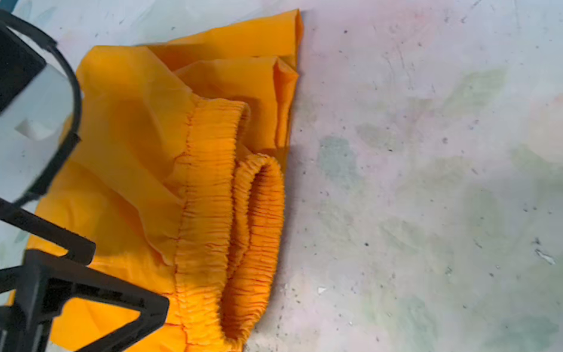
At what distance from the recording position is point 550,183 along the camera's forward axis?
0.759ft

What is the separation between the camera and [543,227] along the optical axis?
0.741 feet

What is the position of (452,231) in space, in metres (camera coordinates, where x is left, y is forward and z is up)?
(-0.114, 0.254, -0.035)

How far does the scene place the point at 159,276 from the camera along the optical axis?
1.011 ft

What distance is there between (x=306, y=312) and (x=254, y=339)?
0.151ft

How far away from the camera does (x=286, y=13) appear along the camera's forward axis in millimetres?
378

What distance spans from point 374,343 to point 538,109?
0.18 meters

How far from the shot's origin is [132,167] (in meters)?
0.34

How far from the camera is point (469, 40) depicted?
293 mm

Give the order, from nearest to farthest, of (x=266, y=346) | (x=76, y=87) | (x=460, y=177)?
(x=76, y=87) < (x=460, y=177) < (x=266, y=346)

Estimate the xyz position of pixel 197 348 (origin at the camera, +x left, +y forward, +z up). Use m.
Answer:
(0.055, 0.295, -0.111)

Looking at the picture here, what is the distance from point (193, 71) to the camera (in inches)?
15.13

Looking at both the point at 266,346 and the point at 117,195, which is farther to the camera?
the point at 117,195

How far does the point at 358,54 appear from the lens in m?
0.34

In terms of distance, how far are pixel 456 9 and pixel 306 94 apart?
0.14 meters

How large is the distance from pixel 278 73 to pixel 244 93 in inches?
1.30

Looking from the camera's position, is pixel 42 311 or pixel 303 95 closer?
pixel 42 311

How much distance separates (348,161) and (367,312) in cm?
10.7

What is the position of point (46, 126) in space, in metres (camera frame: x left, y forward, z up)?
(0.103, 0.201, 0.021)

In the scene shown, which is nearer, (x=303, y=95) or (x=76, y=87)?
(x=76, y=87)

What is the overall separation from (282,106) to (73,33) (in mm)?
403

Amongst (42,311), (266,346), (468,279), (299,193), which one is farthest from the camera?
(299,193)

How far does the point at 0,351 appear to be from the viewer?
172 millimetres
